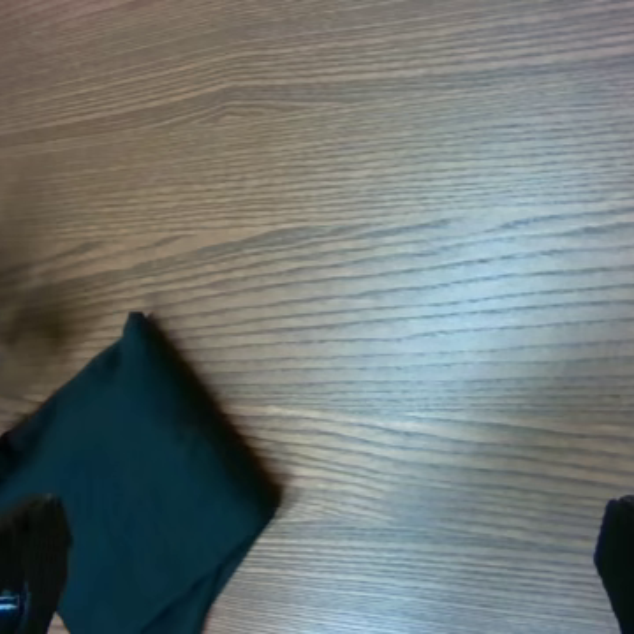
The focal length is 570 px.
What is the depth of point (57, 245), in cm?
44.8
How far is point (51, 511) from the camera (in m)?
0.090
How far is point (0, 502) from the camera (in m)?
0.445
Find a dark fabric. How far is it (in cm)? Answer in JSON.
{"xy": [129, 442], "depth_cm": 39.4}
